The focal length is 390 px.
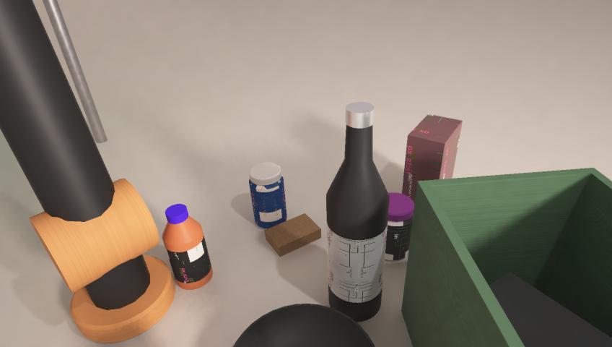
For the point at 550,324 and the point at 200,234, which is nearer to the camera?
the point at 550,324

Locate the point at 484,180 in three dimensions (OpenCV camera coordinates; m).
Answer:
(0.196, 0.008, 0.426)

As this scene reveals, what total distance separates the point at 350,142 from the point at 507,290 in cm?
23.5

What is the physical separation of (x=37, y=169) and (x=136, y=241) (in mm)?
139

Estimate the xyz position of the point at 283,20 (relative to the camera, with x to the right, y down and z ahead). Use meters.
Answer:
(-0.130, -0.903, 2.300)

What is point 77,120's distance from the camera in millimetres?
448

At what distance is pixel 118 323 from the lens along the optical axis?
20.22 inches

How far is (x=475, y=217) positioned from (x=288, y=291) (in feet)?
0.958

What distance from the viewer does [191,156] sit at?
95.8 cm

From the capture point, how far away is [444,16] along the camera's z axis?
85.89 inches

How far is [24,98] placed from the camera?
40.3 centimetres

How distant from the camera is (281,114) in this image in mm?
1146

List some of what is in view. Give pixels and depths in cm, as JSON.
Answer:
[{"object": "bottle", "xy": [356, 222], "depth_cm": 44.3}, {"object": "box", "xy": [430, 152], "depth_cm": 62.9}, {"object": "jar", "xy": [268, 194], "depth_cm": 66.4}]

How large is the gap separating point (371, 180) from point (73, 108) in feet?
1.146

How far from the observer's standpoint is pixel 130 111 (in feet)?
4.011

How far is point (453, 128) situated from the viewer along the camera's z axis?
650 mm
